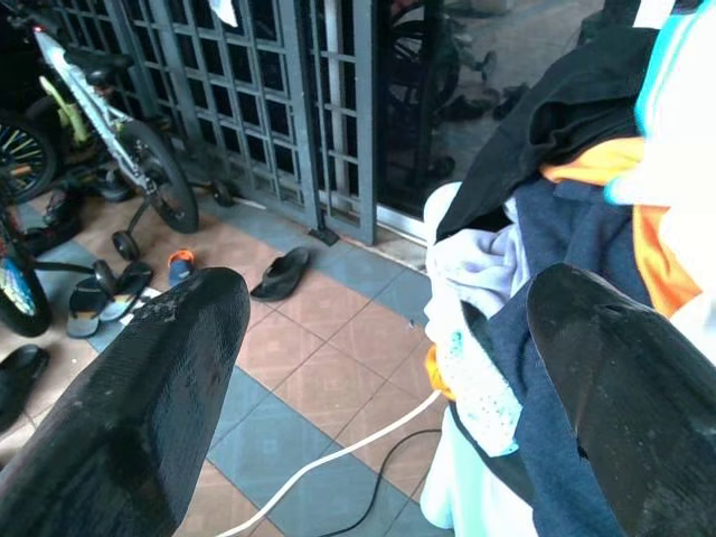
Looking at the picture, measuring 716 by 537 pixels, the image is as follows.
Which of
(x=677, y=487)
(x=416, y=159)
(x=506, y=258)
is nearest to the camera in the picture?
(x=677, y=487)

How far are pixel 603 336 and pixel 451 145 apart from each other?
3.664 ft

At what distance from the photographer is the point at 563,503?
0.715 ft

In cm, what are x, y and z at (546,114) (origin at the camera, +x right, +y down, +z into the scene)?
(10.8, -9.1, 26.7)

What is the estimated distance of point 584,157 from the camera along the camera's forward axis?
0.809 feet

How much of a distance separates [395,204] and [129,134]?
77.3 cm

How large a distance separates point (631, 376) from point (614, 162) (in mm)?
198

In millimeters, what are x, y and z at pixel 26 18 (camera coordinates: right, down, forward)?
(-916, -675, 1210)

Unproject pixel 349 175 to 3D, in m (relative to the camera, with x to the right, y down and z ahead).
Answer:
(-0.041, -0.258, 1.253)

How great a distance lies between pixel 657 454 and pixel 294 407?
955 millimetres

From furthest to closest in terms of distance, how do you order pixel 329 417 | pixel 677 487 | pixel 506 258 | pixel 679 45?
1. pixel 329 417
2. pixel 506 258
3. pixel 679 45
4. pixel 677 487

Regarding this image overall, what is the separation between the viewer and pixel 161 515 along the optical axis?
0.065m

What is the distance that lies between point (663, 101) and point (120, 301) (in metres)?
1.248

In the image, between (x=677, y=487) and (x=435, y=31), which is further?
(x=435, y=31)

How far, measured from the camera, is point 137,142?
4.139ft

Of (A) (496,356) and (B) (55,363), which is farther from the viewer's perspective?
(B) (55,363)

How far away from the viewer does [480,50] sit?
3.228ft

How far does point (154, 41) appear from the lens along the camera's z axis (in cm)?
133.9

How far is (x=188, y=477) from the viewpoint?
7.2cm

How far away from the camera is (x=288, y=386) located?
994 millimetres

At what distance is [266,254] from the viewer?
128.7 centimetres

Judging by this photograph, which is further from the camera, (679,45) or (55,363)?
(55,363)

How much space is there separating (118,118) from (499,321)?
1359 mm
